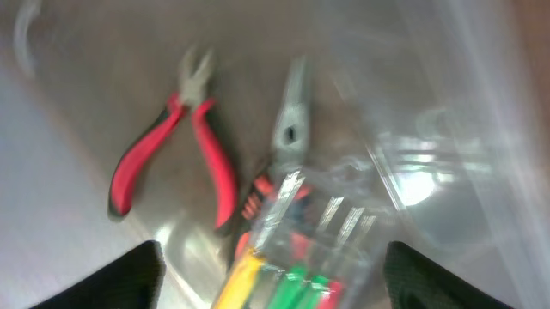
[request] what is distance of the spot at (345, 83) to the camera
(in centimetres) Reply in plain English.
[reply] Relative to the camera, the spot at (345, 83) sits at a depth of 17.3 centimetres.
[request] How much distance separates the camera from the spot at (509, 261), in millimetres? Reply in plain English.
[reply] The spot at (509, 261) is at a depth of 213 millimetres.
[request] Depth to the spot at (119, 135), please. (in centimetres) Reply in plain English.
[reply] The estimated depth of the spot at (119, 135) from the camera is 17.0 centimetres.
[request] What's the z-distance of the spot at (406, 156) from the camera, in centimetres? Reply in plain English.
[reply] From where the picture was taken, the spot at (406, 156) is about 18.7 centimetres away.
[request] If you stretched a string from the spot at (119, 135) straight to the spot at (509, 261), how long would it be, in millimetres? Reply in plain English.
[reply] In the real scene, the spot at (119, 135) and the spot at (509, 261) are separated by 295 millimetres, point to point.
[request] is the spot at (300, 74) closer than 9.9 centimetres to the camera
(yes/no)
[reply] no
